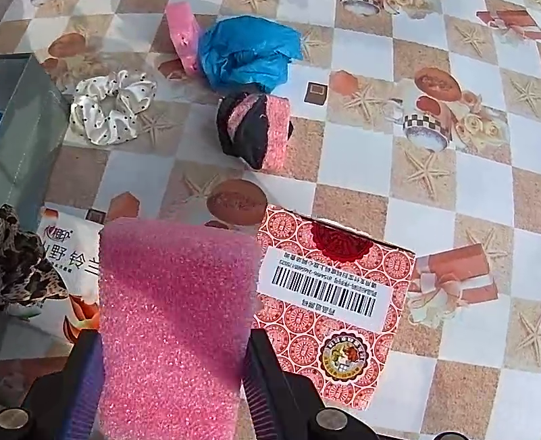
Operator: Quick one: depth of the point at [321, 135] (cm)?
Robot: 38.2 centimeters
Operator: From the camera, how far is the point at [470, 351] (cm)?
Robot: 31.7 centimeters
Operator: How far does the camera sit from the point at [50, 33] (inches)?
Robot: 17.5 inches
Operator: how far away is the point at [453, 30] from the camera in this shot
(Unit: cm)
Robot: 42.4 centimeters
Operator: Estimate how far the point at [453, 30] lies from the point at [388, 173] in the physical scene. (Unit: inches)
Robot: 8.6 inches
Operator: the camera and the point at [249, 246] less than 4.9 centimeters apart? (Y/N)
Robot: N
